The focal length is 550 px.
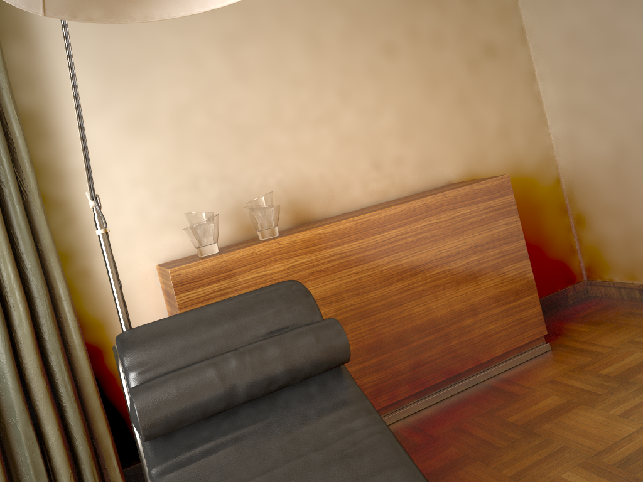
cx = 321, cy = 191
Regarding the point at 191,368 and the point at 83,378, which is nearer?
the point at 191,368

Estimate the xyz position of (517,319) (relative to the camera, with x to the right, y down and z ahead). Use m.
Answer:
(0.94, 0.62, 2.67)

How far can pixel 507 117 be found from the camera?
131 inches

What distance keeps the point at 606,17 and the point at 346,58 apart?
139cm

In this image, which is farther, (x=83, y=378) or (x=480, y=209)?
(x=480, y=209)

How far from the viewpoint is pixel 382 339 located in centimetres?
238

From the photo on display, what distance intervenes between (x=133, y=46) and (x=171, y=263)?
3.28 feet

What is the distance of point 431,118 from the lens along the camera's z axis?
3.10 meters

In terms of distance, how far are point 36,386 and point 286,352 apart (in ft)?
3.45

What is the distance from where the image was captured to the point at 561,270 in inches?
133

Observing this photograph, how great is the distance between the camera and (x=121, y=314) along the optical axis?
5.68 ft

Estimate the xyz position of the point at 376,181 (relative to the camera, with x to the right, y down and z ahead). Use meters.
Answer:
(0.29, -0.05, 2.93)

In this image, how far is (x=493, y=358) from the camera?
8.63ft

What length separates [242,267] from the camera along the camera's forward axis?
2.17 meters

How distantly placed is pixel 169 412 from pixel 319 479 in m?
0.38

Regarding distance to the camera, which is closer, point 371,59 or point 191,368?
point 191,368

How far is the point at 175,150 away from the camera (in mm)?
2544

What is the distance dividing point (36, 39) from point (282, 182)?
49.0 inches

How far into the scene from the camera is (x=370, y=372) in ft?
7.69

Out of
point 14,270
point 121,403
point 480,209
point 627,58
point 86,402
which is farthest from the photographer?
point 627,58

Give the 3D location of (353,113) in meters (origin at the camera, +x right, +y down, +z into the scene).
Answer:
(0.17, -0.41, 2.91)

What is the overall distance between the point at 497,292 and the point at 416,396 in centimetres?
63

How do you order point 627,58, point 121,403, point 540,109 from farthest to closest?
point 540,109, point 627,58, point 121,403
